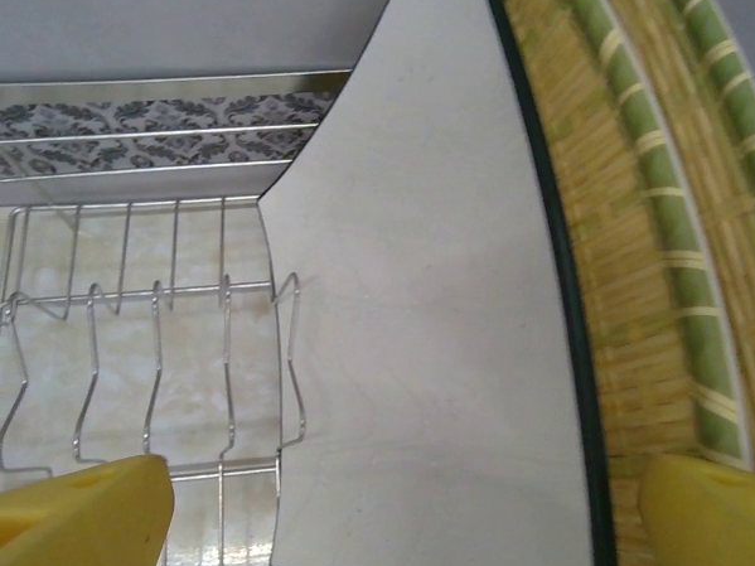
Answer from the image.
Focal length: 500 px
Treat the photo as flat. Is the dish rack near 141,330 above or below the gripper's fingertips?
above
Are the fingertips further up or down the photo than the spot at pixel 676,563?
up
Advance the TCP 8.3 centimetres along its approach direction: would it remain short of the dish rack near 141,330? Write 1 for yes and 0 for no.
1
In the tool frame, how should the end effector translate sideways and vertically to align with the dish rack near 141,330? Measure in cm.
16.8 left, 8.7 down
